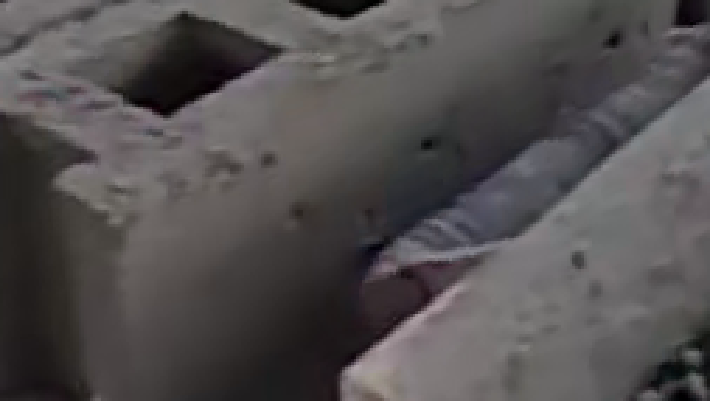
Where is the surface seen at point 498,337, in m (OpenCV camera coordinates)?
(0.051, 0.049, 0.609)

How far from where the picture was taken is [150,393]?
70.0cm

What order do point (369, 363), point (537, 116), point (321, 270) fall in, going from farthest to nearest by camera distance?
point (537, 116), point (321, 270), point (369, 363)

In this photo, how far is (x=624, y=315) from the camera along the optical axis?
2.260ft

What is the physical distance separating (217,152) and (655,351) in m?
0.212

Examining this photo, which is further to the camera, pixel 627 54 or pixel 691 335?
pixel 627 54

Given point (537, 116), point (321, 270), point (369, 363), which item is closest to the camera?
point (369, 363)

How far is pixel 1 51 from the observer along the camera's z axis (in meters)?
0.715

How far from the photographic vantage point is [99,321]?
0.661m

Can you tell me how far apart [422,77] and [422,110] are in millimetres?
17

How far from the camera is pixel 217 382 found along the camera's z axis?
721 millimetres

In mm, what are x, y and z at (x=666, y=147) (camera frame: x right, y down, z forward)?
(121, -21, 670)

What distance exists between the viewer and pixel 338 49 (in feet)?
2.377

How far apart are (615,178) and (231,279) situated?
0.541 ft

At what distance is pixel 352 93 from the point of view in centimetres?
71.8

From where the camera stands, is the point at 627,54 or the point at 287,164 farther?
the point at 627,54

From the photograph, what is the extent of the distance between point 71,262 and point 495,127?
0.267 metres

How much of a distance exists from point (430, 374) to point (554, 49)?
32.1 cm

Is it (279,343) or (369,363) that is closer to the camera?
(369,363)

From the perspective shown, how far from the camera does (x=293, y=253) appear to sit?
2.333 ft

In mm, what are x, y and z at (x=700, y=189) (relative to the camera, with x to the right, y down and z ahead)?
(142, -5, 708)

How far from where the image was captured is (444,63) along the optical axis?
2.575 feet

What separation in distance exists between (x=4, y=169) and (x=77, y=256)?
0.148 ft
